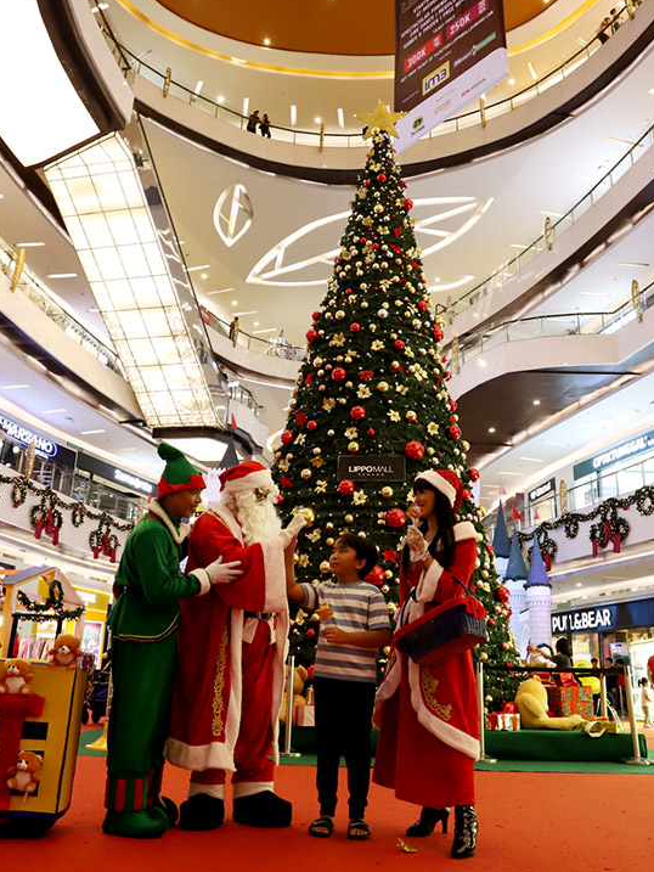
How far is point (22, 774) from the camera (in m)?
2.346
